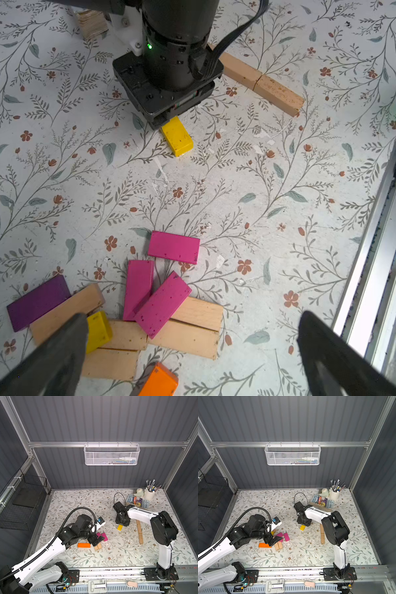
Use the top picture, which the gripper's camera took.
Along the viewing direction, how far away is the purple block at 37,301, in millimeters?
Around 240 millimetres.
Distance of the yellow block at 176,135 from camera < 220 millimetres? Write 1 for yes and 0 for no.
0
Q: distance between the spot at 104,160 and the purple block at 37,301, in millimeters?
Around 177 millimetres.
In the actual world, the spot at 328,199 is how far from the yellow block at 176,135, in millimeters?
Around 222 millimetres.
